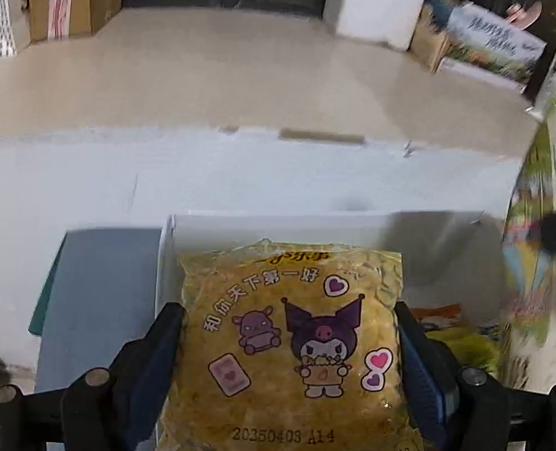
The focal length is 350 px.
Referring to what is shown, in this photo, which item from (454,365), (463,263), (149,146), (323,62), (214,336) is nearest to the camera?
(454,365)

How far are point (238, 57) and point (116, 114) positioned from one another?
0.210 metres

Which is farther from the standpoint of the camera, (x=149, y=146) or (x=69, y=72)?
(x=69, y=72)

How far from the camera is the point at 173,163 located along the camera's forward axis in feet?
1.010

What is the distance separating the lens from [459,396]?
0.068 meters

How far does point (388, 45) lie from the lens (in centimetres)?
59.9

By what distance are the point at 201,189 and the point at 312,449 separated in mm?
286

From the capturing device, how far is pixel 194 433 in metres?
0.085

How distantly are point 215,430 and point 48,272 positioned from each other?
41.8 cm

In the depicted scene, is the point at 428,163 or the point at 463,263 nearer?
the point at 463,263

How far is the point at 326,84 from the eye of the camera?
0.404 m

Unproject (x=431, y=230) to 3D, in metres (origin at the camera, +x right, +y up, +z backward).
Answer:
(0.137, -0.005, -0.287)

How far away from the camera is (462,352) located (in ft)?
0.708

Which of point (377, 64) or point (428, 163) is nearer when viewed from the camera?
point (428, 163)

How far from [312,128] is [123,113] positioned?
0.599 feet

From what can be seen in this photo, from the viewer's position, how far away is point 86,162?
288 mm

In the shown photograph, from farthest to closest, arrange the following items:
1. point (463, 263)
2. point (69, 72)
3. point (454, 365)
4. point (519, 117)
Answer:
point (519, 117), point (69, 72), point (463, 263), point (454, 365)

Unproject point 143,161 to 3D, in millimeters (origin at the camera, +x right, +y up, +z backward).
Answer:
(-126, 59, -301)

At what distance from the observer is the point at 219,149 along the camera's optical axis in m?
0.305

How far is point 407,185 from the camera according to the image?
0.375 meters

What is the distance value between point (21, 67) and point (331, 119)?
0.444 metres

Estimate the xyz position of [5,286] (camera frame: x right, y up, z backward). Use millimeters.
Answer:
(-421, -97, -404)

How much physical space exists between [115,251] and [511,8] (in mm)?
897
